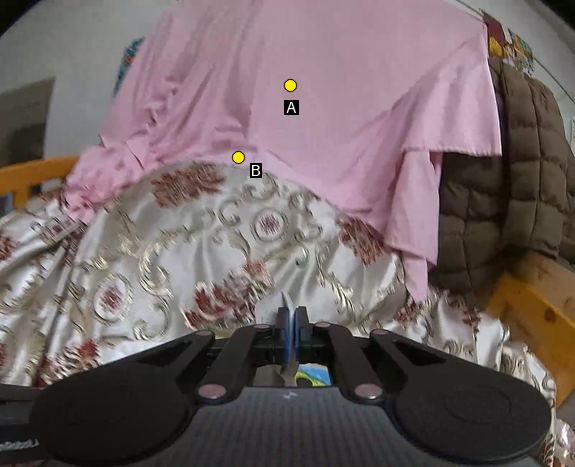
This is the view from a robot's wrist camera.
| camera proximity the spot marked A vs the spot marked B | The spot marked B |
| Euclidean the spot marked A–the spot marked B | 0.355 m |
